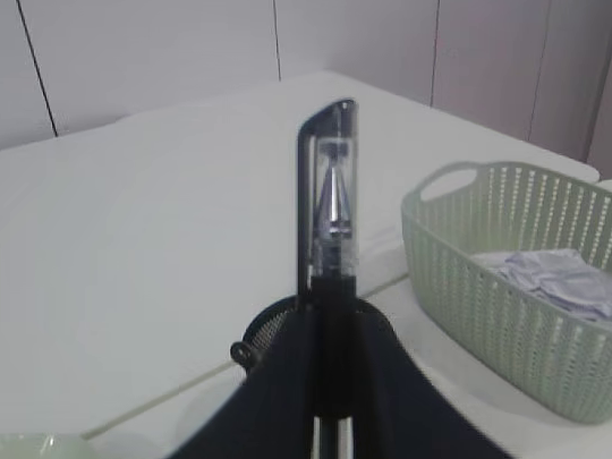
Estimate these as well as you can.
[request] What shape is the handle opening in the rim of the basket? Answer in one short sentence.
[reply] The handle opening is a rounded, elongated oval.
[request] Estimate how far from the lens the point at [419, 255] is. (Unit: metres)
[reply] about 0.428 metres
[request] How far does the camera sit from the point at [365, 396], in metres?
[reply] about 0.088 metres
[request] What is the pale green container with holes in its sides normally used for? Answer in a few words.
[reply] Holding and carrying items
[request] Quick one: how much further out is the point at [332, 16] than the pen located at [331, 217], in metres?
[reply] about 0.921 metres
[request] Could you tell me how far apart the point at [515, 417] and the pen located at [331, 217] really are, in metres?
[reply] about 0.314 metres
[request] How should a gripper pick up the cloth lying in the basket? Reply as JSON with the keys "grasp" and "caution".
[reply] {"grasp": "pinch a raised fold of the cloth from above", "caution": "lift slowly so it does not snag on the rim"}
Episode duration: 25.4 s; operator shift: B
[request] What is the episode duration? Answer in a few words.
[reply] 25.4 s
